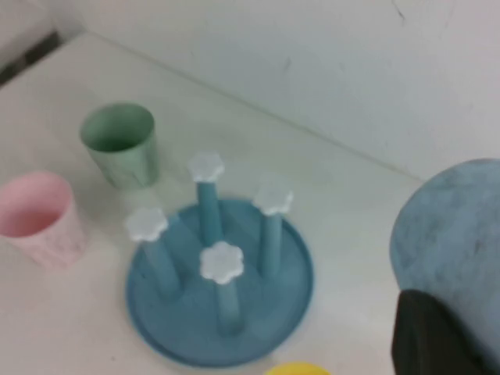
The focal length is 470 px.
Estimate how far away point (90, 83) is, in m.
0.683
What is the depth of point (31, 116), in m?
0.642
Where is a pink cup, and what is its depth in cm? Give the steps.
Location: (39, 216)
Endpoints: (25, 175), (51, 268)
Span in pixels = √((51 - 25)² + (268 - 175)²) = 97 px
Physical span ≈ 9.7 cm
Distance from the camera = focal length · physical span / span in pixels = 470 · 9.7 / 97 = 47.0 cm
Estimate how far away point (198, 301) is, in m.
0.474
